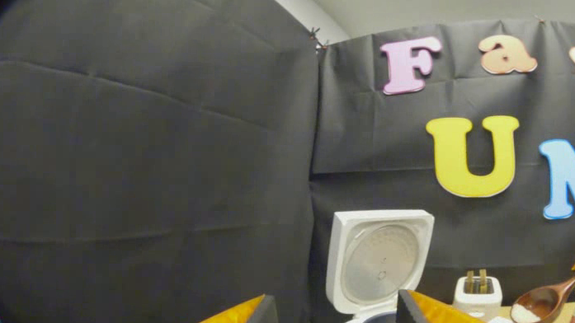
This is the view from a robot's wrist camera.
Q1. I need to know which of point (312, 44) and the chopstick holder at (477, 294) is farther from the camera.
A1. Point (312, 44).

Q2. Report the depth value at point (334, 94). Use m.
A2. 1.297 meters.

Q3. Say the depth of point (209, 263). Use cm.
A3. 74.1 centimeters.

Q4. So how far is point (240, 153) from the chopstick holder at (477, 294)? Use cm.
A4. 91.0 centimeters.

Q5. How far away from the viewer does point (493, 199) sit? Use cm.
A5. 69.4 centimeters.

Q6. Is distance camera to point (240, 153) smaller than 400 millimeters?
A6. No.

